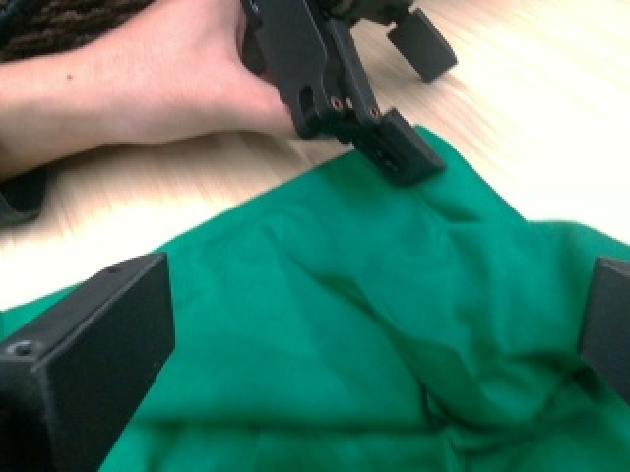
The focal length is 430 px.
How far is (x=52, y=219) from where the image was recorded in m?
0.215

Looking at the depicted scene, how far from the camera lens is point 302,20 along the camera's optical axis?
6.61 inches

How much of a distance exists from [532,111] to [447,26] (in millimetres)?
105

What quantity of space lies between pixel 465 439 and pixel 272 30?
0.562 ft

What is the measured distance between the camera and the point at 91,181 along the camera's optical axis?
22.9 centimetres

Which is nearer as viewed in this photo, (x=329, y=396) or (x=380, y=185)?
(x=329, y=396)

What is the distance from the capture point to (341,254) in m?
0.185

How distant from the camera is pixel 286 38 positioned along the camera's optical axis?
173mm

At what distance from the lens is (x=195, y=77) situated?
18.7 centimetres

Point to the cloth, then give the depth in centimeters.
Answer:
(310, 325), 16.4 centimeters

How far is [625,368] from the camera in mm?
81

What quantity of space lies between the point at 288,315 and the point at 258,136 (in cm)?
11.9

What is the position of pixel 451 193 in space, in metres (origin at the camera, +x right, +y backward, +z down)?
(0.062, -0.191, -0.019)

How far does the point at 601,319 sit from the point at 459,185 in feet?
0.369

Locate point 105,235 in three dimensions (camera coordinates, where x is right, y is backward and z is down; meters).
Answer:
(-0.099, -0.207, 0.000)

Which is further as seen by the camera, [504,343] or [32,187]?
[32,187]

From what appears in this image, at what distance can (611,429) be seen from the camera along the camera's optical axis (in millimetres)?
127
